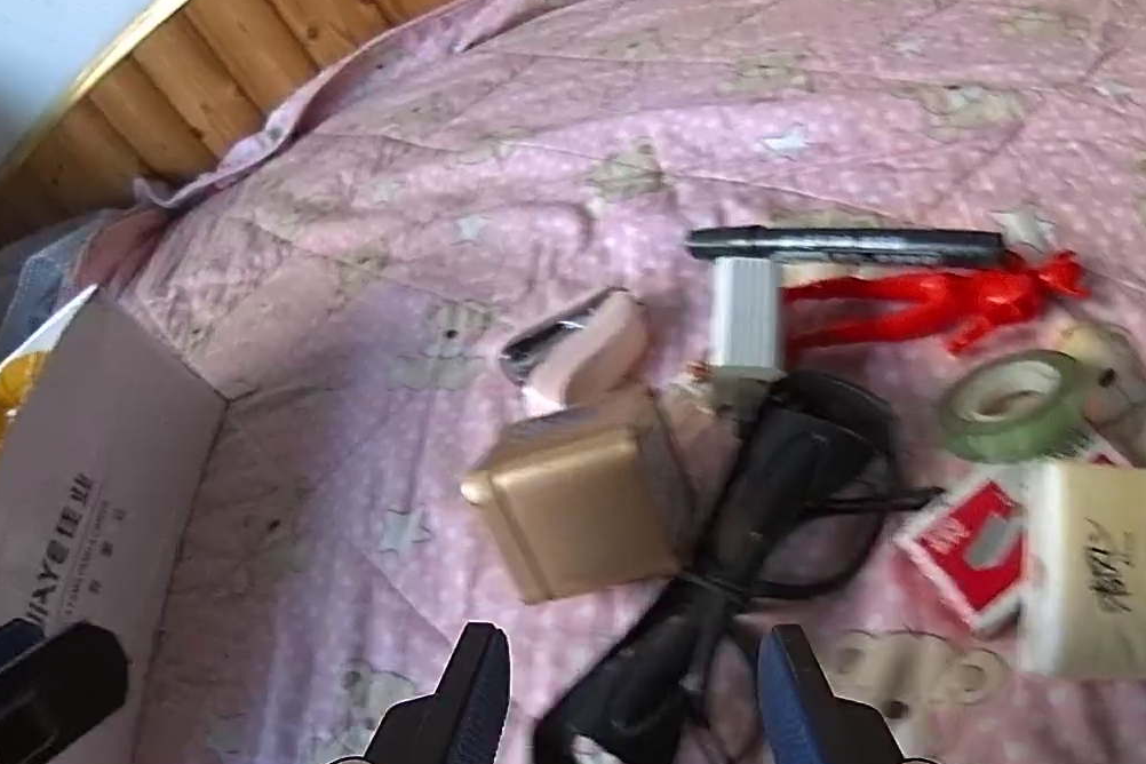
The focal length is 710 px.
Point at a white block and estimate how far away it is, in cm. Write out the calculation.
Position in the image: (746, 312)
Edge pixels: (711, 329), (782, 329)
Size in the image = 782 - 711 = 71 px
Real size ≈ 2.3 cm
Depth = focal length * real size / size in the image = 710 * 2.3 / 71 = 23.0 cm
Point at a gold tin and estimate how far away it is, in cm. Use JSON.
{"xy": [579, 508], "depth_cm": 20.0}
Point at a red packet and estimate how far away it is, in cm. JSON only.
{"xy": [972, 555], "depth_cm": 17.7}
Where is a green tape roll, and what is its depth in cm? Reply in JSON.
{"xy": [1012, 394], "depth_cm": 20.0}
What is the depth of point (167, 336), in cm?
48.0
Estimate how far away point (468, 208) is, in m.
0.396
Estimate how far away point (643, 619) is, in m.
0.211
